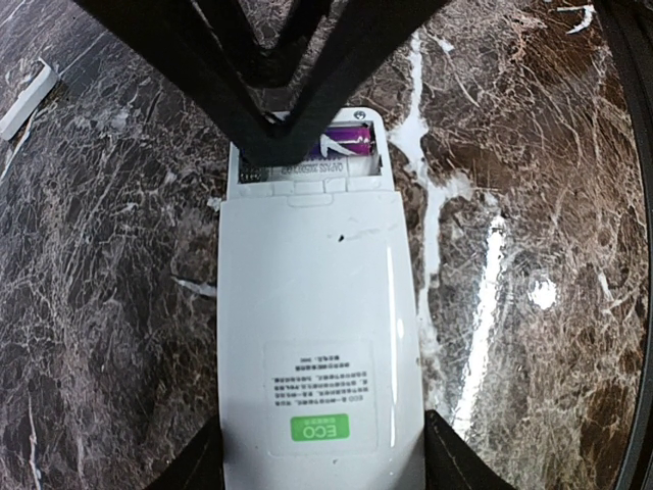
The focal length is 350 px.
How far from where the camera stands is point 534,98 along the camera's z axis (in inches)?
4.85

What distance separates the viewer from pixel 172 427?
102 millimetres

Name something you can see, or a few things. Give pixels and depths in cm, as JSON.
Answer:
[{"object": "remote control", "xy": [316, 338], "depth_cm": 8.8}]

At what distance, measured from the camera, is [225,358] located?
88 millimetres

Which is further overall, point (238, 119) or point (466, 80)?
point (466, 80)

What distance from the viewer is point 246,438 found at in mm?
81

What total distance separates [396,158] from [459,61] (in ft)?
0.20

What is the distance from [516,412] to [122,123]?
0.658 ft

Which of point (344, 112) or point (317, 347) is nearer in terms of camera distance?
point (317, 347)

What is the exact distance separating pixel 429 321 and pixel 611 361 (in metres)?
0.08

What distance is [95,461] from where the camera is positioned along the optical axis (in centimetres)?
10.0

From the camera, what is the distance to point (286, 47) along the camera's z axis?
0.351 ft

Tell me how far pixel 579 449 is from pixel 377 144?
129mm

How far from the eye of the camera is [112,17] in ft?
0.13

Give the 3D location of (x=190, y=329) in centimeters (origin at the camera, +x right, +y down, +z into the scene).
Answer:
(-4.3, 2.8, 11.2)

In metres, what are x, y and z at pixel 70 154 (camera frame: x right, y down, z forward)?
(-0.125, -0.046, 0.142)

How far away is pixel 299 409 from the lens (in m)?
0.08

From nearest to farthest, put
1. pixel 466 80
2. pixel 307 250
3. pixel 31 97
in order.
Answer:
pixel 307 250, pixel 466 80, pixel 31 97
